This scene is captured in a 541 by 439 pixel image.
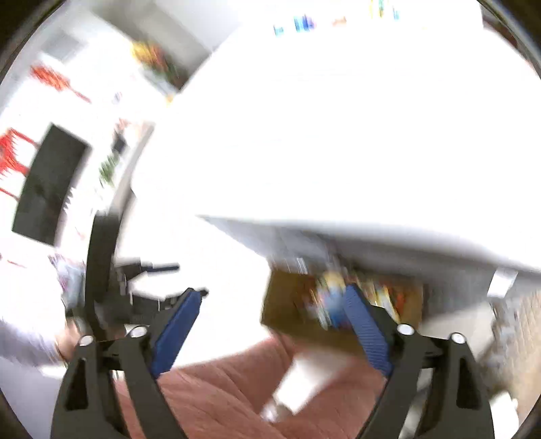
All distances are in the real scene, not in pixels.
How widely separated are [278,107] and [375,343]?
0.776 feet

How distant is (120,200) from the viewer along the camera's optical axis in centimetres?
193.7

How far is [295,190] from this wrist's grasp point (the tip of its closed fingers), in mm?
81

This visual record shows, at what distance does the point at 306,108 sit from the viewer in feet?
0.606

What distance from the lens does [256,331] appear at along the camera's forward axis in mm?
950

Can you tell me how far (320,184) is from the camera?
154 mm

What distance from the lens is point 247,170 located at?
0.645 feet

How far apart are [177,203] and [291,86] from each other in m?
0.207

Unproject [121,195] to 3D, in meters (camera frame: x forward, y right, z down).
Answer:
(1.925, -1.764, -0.460)

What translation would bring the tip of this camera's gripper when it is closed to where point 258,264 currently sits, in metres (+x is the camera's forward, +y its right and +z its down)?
(0.936, -0.074, 0.121)

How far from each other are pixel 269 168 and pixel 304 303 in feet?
2.123

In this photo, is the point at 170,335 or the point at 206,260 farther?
the point at 206,260

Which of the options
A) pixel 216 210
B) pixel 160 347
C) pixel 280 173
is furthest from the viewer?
pixel 216 210

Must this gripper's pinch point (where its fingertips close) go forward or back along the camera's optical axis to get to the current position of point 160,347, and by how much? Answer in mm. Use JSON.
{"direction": "back", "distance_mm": 63}

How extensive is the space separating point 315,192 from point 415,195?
0.075 m

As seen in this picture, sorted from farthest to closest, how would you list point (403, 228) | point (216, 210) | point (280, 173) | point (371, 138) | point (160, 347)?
point (216, 210)
point (280, 173)
point (371, 138)
point (403, 228)
point (160, 347)

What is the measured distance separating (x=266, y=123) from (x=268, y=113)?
17 millimetres

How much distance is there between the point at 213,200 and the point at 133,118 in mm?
2663

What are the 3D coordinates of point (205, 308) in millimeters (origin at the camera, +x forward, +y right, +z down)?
(1145, -402, 441)

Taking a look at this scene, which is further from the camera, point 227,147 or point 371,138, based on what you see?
point 227,147

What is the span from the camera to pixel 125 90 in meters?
1.595

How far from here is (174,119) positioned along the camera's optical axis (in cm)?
36.2

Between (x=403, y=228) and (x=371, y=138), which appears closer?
(x=403, y=228)

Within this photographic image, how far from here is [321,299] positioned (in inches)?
27.94

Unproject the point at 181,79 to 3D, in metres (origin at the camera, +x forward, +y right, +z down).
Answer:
(1.958, -1.198, -2.032)

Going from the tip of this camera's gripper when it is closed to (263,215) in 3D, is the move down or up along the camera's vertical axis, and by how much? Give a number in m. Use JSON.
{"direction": "up", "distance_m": 0.052}

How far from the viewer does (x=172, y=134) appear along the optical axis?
13.06 inches
